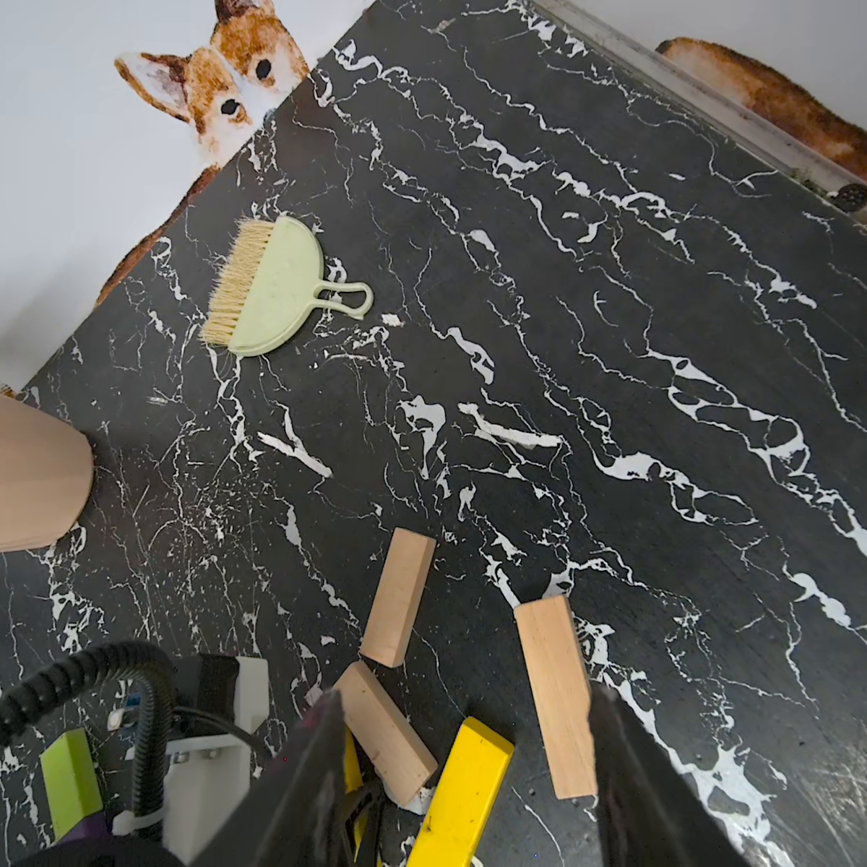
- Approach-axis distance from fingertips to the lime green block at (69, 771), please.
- 152 mm
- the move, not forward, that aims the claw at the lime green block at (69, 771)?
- left 297 mm / down 276 mm
